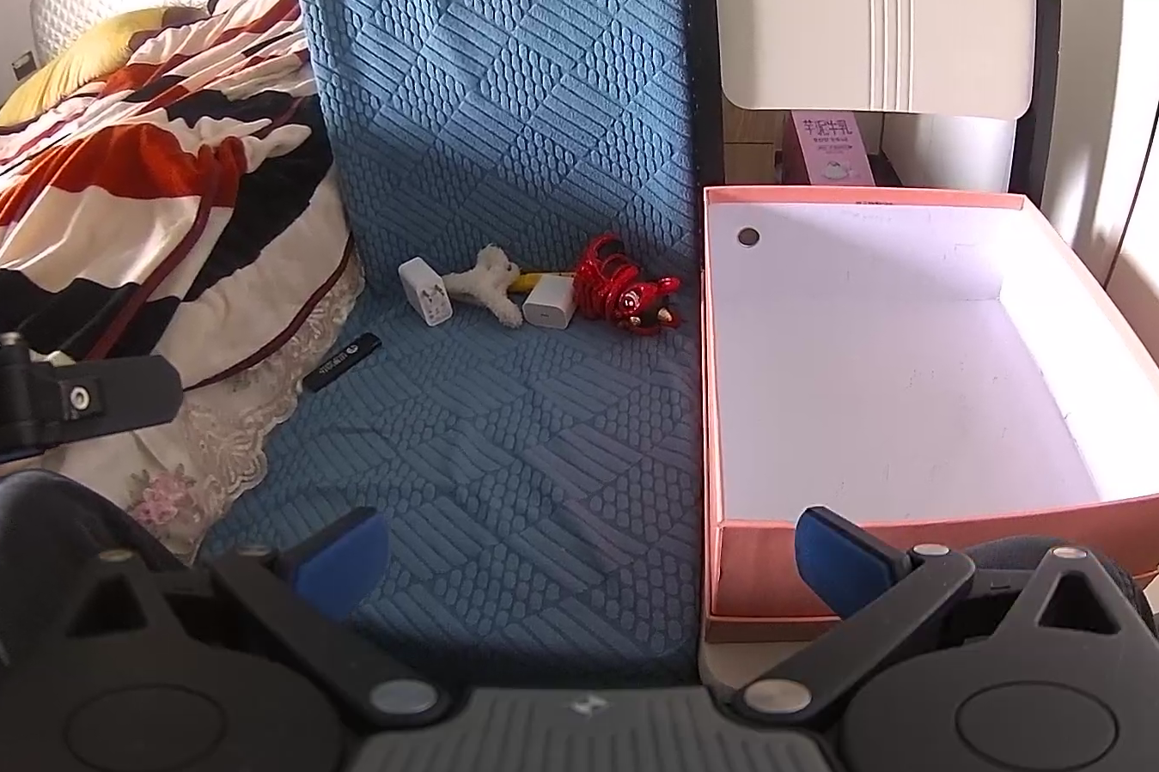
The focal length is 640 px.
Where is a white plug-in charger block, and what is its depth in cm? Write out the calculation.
Pixel: (550, 304)
Endpoints: (549, 274), (549, 327)
Apparent size = 327 - 274 = 53 px
Real size ~ 4.9 cm
Depth = focal length * real size / apparent size = 640 * 4.9 / 53 = 59.2 cm
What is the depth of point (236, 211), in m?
0.485
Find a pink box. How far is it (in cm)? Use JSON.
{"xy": [918, 362], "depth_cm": 46.2}
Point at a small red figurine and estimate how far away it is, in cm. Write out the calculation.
Pixel: (607, 288)
Endpoints: (575, 267), (667, 297)
Apparent size = sqrt((667 - 575)**2 + (297 - 267)**2) = 97 px
Real size ~ 8.2 cm
Depth = focal length * real size / apparent size = 640 * 8.2 / 97 = 54.1 cm
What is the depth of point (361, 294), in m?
0.615
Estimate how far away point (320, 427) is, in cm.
50.5
